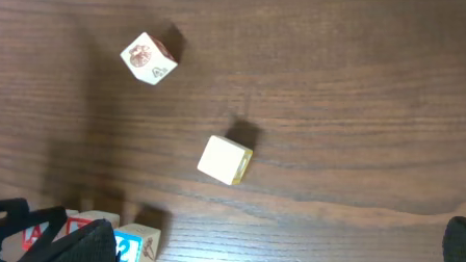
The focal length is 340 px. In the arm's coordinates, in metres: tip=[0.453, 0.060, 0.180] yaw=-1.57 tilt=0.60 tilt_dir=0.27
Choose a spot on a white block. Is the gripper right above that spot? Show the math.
White block: at (226, 157)
Spot straight below the gripper: (316, 195)
Gap right in the picture: about -0.068 m
Gap up in the picture: about 0.030 m
Picture right, in the arm's axes = (cos(yaw), sin(yaw)) = (cos(-1.57), sin(-1.57)) = (0.001, -1.000)
Picture up, in the arm's axes = (-sin(yaw), cos(yaw)) = (1.000, 0.001)
Move = gap right * picture right + gap up * picture up = -0.068 * (0.001, -1.000) + 0.030 * (1.000, 0.001) = (0.030, 0.068) m
Goal = tip + move = (0.453, 0.060) + (0.030, 0.068) = (0.483, 0.128) m
Length of the move = sqrt(0.030^2 + 0.068^2) = 0.074 m
Lined up (within 0.02 m)? 0.074 >= 0.02, so no
